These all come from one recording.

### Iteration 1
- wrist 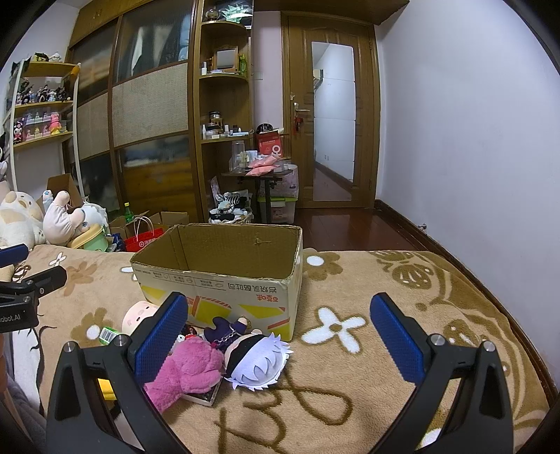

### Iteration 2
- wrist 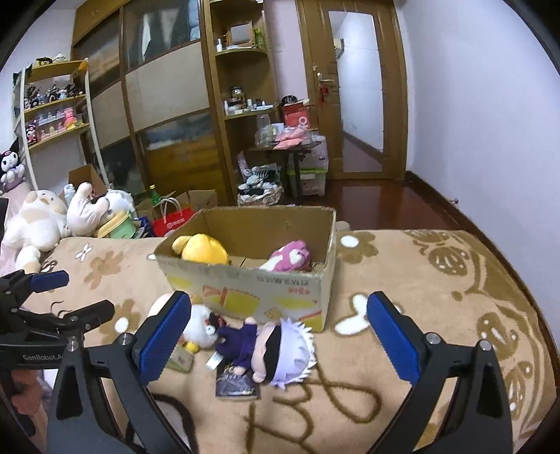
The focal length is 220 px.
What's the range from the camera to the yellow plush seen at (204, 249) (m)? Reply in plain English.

The distance from the camera to the yellow plush seen at (204, 249) comes out to 0.325m.

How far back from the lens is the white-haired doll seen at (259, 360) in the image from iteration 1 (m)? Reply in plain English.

Relative to the camera, the white-haired doll seen at (259, 360) in the image from iteration 1 sits at a depth of 0.168m.

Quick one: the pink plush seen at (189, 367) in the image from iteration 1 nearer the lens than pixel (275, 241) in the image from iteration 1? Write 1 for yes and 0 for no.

1

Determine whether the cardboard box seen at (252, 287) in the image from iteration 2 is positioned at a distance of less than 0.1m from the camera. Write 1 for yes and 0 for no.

0

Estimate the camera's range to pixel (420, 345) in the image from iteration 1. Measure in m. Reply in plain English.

The z-distance from the camera to pixel (420, 345) in the image from iteration 1 is 0.058m.

